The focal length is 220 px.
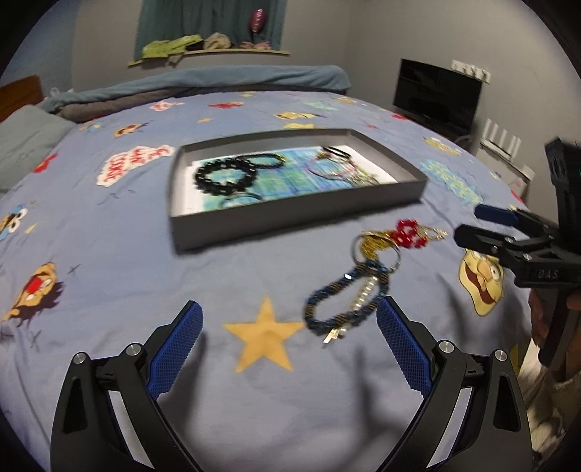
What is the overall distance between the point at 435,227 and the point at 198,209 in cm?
26.3

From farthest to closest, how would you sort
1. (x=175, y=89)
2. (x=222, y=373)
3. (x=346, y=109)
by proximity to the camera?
(x=175, y=89) > (x=346, y=109) > (x=222, y=373)

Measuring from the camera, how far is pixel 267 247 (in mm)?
185

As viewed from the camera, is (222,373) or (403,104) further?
(403,104)

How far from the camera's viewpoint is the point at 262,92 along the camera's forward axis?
0.941 meters

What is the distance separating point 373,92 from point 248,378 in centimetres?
233.5

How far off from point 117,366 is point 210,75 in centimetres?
124.2

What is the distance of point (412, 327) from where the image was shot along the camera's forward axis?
8.0 cm

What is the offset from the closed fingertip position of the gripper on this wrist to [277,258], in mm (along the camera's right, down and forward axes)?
(-10, -20, 46)

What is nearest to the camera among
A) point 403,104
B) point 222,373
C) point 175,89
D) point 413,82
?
point 222,373

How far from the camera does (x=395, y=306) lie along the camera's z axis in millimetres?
96

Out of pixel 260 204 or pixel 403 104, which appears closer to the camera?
pixel 260 204

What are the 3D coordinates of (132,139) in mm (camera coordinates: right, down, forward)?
(-381, -243, 401)

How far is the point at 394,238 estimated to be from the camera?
196 millimetres

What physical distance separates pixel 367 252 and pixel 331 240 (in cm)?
3.3

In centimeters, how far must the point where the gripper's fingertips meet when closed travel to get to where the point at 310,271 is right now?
4.4

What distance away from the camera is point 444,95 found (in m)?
1.000

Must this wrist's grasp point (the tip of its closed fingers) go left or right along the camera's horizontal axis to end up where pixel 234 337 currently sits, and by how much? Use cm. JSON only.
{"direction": "left", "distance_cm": 3.5}

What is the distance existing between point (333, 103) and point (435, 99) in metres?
0.969

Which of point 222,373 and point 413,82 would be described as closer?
point 222,373

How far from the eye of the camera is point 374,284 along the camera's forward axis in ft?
0.530

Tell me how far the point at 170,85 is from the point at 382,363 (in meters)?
1.233

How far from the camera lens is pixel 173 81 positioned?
0.772 meters

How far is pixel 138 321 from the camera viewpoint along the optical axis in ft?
0.399

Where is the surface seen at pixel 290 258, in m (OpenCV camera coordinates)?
(0.000, 0.015, 0.178)

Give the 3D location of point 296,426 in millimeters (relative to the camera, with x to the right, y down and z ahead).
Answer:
(3, 107, 95)

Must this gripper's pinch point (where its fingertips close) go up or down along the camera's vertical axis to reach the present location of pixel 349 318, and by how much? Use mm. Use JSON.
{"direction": "down", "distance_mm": 20}
